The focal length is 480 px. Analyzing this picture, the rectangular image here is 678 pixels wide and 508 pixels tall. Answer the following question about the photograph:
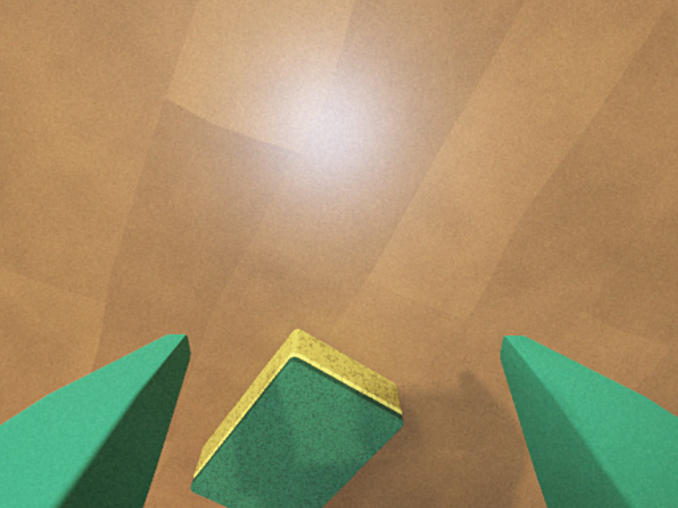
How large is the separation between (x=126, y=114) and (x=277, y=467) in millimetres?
175

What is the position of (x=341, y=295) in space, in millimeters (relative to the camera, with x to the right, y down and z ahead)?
(1, 20, 228)

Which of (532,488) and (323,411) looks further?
(532,488)

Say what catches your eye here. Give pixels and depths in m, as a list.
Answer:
- sponge (297, 435): 0.226 m

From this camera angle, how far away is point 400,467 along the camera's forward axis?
275 mm

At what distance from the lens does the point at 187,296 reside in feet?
0.746

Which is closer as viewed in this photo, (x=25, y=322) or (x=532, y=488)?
(x=25, y=322)

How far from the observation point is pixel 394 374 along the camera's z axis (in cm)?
24.7

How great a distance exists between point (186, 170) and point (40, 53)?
2.64 inches

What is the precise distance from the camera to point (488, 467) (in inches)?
10.83

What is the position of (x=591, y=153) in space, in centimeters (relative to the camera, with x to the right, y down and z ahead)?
(10.5, -4.2, 20.1)

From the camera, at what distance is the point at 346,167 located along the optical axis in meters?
0.202

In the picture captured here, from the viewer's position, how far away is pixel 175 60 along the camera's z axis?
0.607ft

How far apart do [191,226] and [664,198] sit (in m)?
0.207

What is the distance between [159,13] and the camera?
0.178 metres

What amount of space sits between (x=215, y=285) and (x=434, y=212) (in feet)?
0.349

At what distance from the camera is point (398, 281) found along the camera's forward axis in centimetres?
22.5
